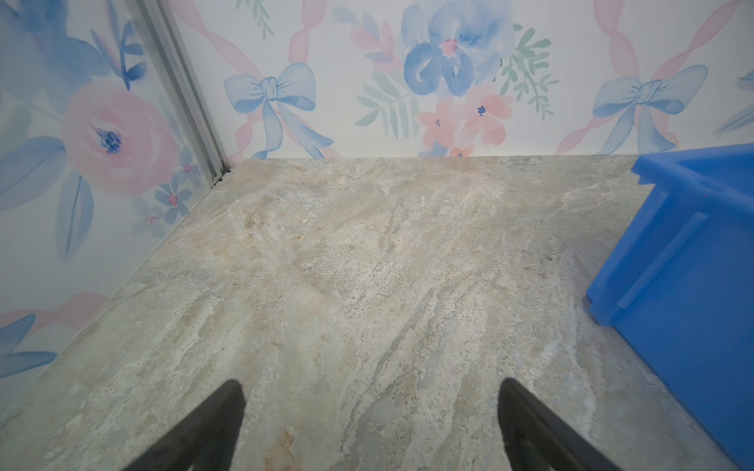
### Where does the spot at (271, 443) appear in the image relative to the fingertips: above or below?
below

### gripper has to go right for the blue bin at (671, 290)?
yep

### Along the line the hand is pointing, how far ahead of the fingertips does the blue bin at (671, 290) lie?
approx. 6.7 cm

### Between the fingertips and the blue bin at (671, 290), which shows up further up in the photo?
the blue bin at (671, 290)

